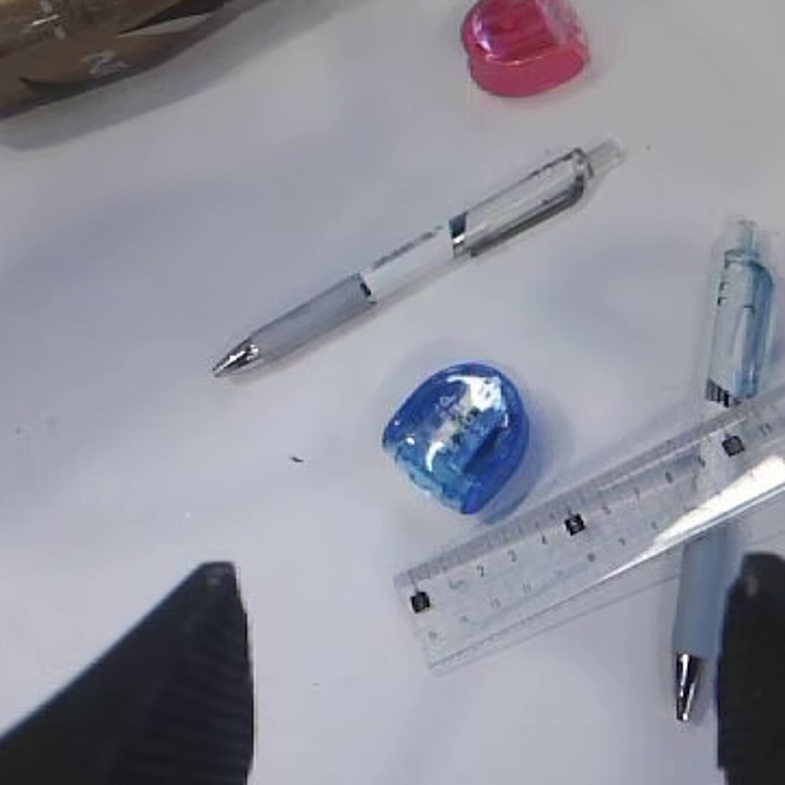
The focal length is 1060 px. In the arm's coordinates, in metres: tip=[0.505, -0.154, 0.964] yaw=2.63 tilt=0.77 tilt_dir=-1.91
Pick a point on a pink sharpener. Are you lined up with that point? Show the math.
Pink sharpener: at (528, 37)
Spot straight below the gripper: (574, 666)
Error right in the picture ≈ -0.007 m
Error up in the picture ≈ 0.206 m
Picture right, in the arm's axes = (cos(yaw), sin(yaw)) = (cos(2.63), sin(2.63)) = (-0.872, 0.490)
Picture up, in the arm's axes = (-sin(yaw), cos(yaw)) = (-0.490, -0.872)
Move = error right · picture right + error up · picture up = -0.007 · (-0.872, 0.490) + 0.206 · (-0.490, -0.872) = (-0.095, -0.183) m
Target = tip + move = (0.505, -0.154) + (-0.095, -0.183) = (0.410, -0.337) m
Distance to move = √((-0.095)² + (-0.183)²) = 0.206 m
Lined up (within 0.02 m)? 0.206 ≥ 0.02, so no
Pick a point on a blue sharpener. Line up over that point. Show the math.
Blue sharpener: at (458, 436)
Spot straight below the gripper: (574, 666)
Error right in the picture ≈ -0.030 m
Error up in the picture ≈ 0.063 m
Picture right, in the arm's axes = (cos(yaw), sin(yaw)) = (cos(2.63), sin(2.63)) = (-0.872, 0.490)
Picture up, in the arm's axes = (-sin(yaw), cos(yaw)) = (-0.490, -0.872)
Move = error right · picture right + error up · picture up = -0.030 · (-0.872, 0.490) + 0.063 · (-0.490, -0.872) = (-0.005, -0.070) m
Target = tip + move = (0.505, -0.154) + (-0.005, -0.070) = (0.500, -0.224) m
Distance to move = √((-0.005)² + (-0.070)²) = 0.070 m
Already lined up (within 0.02 m)? 0.070 ≥ 0.02, so no
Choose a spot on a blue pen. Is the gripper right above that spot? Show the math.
Blue pen: at (738, 337)
Spot straight below the gripper: (574, 666)
Error right in the picture ≈ 0.052 m
Error up in the picture ≈ 0.093 m
Picture right, in the arm's axes = (cos(yaw), sin(yaw)) = (cos(2.63), sin(2.63)) = (-0.872, 0.490)
Picture up, in the arm's axes = (-sin(yaw), cos(yaw)) = (-0.490, -0.872)
Move = error right · picture right + error up · picture up = 0.052 · (-0.872, 0.490) + 0.093 · (-0.490, -0.872) = (-0.091, -0.056) m
Target = tip + move = (0.505, -0.154) + (-0.091, -0.056) = (0.414, -0.210) m
Distance to move = √((-0.091)² + (-0.056)²) = 0.107 m
Lined up (within 0.02 m)? 0.107 ≥ 0.02, so no
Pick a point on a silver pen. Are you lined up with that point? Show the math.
Silver pen: at (417, 259)
Spot straight below the gripper: (574, 666)
Error right in the picture ≈ -0.045 m
Error up in the picture ≈ 0.127 m
Picture right, in the arm's axes = (cos(yaw), sin(yaw)) = (cos(2.63), sin(2.63)) = (-0.872, 0.490)
Picture up, in the arm's axes = (-sin(yaw), cos(yaw)) = (-0.490, -0.872)
Move = error right · picture right + error up · picture up = -0.045 · (-0.872, 0.490) + 0.127 · (-0.490, -0.872) = (-0.023, -0.133) m
Target = tip + move = (0.505, -0.154) + (-0.023, -0.133) = (0.482, -0.287) m
Distance to move = √((-0.023)² + (-0.133)²) = 0.135 m
Lined up (within 0.02 m)? 0.135 ≥ 0.02, so no
